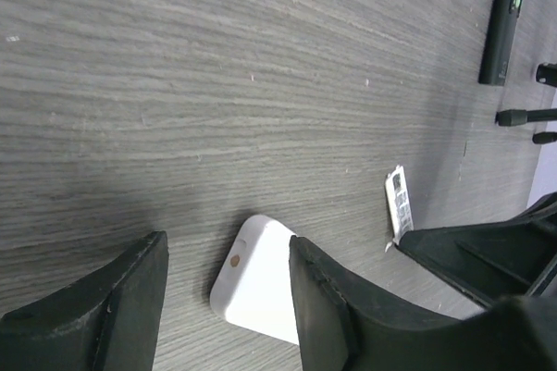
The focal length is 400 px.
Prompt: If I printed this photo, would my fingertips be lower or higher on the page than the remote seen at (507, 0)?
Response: Lower.

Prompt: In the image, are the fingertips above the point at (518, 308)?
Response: Yes.

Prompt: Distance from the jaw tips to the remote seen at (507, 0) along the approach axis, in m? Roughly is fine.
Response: 0.27 m.

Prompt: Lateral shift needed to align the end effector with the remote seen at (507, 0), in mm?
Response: 241 mm right.

